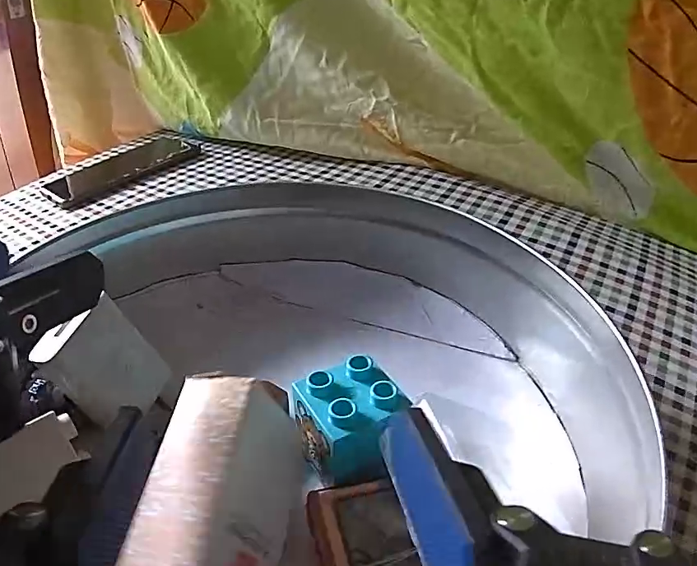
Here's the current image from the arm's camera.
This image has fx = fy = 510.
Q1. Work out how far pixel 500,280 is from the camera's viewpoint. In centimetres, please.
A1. 22.4 cm

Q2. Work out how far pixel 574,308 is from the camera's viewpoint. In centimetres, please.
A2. 18.3 cm

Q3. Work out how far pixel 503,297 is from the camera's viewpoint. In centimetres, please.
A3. 22.7 cm

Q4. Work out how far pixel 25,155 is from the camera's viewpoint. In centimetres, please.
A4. 65.3 cm

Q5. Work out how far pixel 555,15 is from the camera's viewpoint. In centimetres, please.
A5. 29.5 cm

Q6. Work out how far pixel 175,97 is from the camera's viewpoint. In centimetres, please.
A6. 49.6 cm

